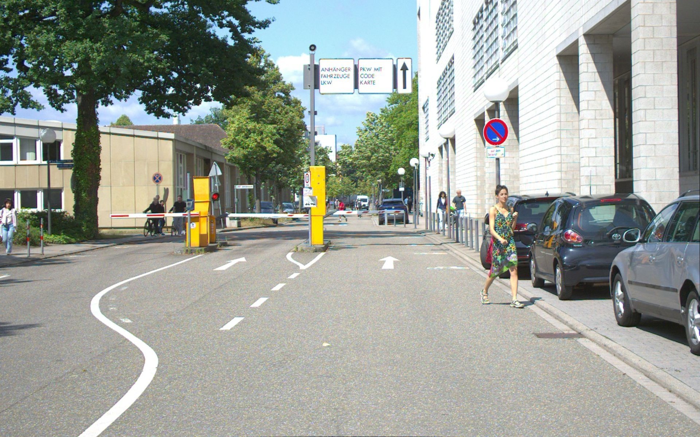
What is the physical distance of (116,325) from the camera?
48.4 feet

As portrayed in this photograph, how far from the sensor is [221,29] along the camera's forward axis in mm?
54514

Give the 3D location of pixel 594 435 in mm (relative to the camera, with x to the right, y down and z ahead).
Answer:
(1589, 1416, 8041)

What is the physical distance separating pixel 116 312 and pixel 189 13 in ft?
120

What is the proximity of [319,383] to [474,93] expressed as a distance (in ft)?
164

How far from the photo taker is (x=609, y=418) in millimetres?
8692

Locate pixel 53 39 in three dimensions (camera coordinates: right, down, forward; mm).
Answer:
(-9599, -5673, 40805)

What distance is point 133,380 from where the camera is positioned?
10.4 m

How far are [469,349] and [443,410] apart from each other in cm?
356

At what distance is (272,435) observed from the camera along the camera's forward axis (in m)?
8.04

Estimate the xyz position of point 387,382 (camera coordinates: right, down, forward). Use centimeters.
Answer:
(33, 138, 1034)

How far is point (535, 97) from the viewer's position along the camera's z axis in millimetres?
36904

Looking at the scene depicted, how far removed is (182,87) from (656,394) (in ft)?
142

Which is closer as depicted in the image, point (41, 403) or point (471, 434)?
point (471, 434)

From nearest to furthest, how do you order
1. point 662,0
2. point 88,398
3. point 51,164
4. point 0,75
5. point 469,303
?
point 88,398, point 469,303, point 662,0, point 0,75, point 51,164

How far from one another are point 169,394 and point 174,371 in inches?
50.3

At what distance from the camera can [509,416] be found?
28.6 ft

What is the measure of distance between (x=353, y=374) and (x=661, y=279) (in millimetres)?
3628

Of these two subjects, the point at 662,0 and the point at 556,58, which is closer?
the point at 662,0

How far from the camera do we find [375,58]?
36519 millimetres

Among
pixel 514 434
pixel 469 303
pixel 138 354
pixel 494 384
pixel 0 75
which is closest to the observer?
pixel 514 434

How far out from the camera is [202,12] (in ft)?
147

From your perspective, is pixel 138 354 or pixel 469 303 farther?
pixel 469 303
